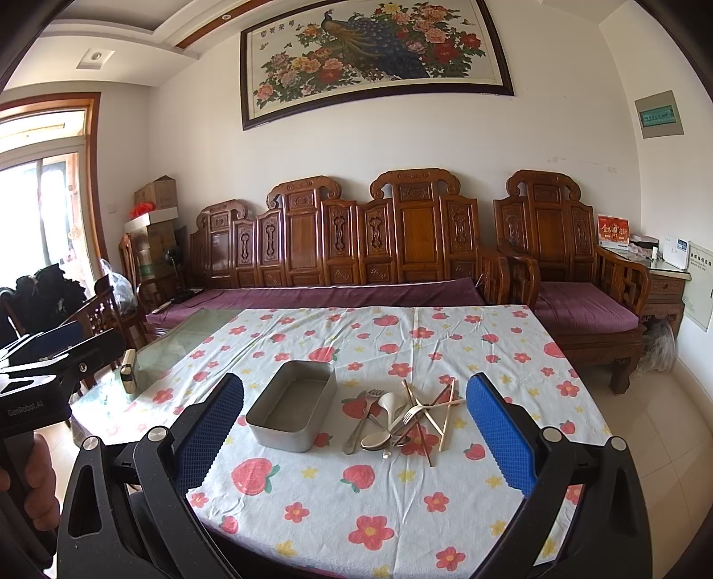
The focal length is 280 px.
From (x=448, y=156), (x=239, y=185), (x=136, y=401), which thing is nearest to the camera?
(x=136, y=401)

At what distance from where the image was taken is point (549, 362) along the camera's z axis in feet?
1.72

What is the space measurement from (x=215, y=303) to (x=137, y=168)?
1.74 m

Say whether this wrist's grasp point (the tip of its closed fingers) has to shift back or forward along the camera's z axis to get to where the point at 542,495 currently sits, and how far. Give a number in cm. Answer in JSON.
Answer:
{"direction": "back", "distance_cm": 8.6}

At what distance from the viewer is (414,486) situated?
0.33 metres

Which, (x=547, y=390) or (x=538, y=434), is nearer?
(x=538, y=434)

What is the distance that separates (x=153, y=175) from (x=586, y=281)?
11.599 ft

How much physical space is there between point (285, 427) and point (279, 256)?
1.42 metres

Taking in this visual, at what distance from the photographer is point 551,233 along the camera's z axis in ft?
4.13

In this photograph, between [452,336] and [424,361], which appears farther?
[452,336]

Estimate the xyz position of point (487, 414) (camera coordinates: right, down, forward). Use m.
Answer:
(0.053, 0.045, 0.093)

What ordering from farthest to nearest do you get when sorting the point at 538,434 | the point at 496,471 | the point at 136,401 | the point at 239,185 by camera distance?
the point at 239,185 → the point at 136,401 → the point at 496,471 → the point at 538,434

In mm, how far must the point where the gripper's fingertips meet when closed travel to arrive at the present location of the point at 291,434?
328

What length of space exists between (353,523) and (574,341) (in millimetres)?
1032

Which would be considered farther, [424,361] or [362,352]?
[362,352]

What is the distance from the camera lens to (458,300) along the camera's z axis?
120.3 cm

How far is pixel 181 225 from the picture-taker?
198.3 centimetres

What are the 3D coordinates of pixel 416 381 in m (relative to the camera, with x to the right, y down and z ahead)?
(0.132, 0.174, 0.562)

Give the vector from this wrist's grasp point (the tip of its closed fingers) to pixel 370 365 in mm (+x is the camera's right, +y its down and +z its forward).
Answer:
(36, 119, 511)

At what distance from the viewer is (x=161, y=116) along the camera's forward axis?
5.456 ft

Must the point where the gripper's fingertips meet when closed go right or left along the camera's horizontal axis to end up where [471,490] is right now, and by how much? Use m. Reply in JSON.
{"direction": "right", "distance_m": 0.165}

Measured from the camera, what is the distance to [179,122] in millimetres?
1654

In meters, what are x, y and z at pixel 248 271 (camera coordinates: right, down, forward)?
(-0.738, -0.205, 1.806)

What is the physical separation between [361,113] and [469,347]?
1.48 m

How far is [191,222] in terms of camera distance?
6.380 ft

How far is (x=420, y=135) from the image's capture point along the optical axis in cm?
135.9

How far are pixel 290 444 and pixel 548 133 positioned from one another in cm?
192.1
